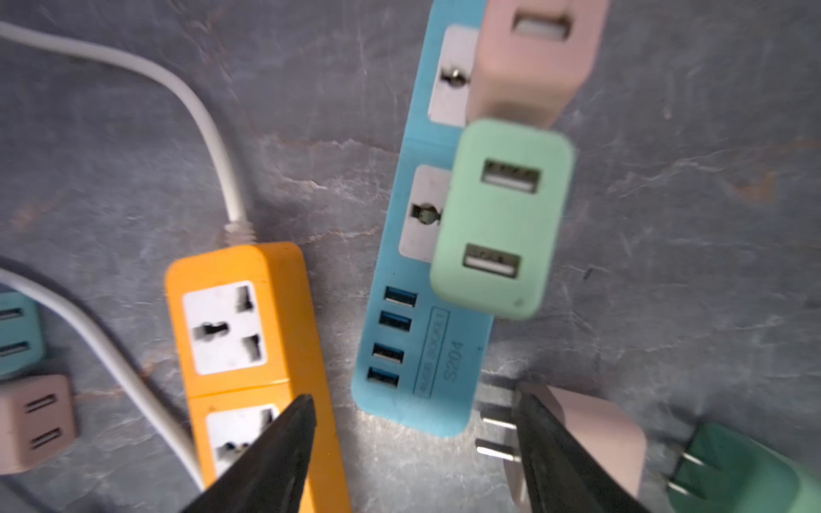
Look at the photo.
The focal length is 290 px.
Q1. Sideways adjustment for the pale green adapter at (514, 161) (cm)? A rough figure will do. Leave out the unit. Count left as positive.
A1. -2

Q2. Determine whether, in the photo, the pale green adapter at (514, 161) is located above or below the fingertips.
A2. above

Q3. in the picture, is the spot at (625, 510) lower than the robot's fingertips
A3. yes

